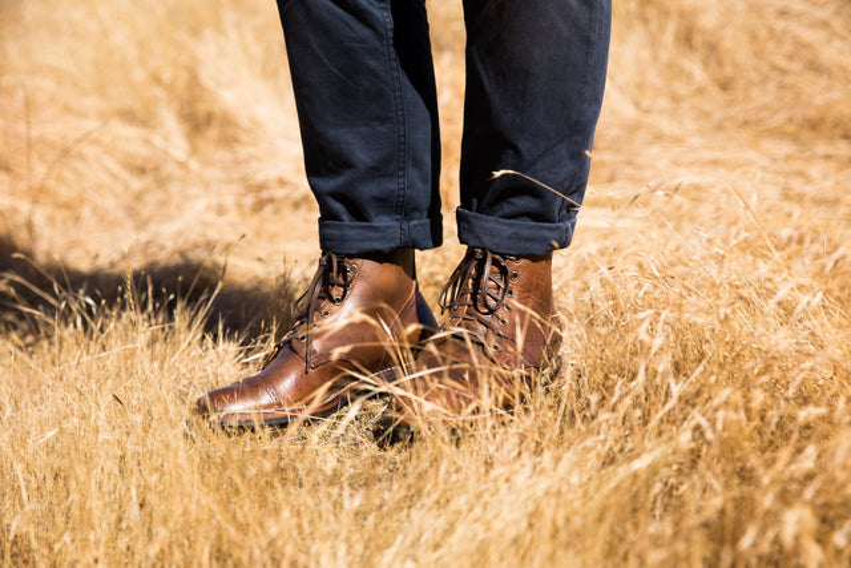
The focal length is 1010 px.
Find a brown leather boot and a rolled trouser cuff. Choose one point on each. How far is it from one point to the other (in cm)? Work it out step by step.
Brown leather boot: pixel (331, 342), depth ≈ 123.1 cm
Rolled trouser cuff: pixel (379, 236), depth ≈ 122.4 cm
Gap across the image ≈ 14.2 cm
Depth gap = 123.1 - 122.4 = 0.7 cm
Total distance = sqrt(gap across the image^2 + depth gap^2) = sqrt(14.2^2 + 0.7^2) = 14.2 cm
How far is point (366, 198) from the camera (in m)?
1.21
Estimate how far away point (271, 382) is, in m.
1.20
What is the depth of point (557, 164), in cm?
113.9
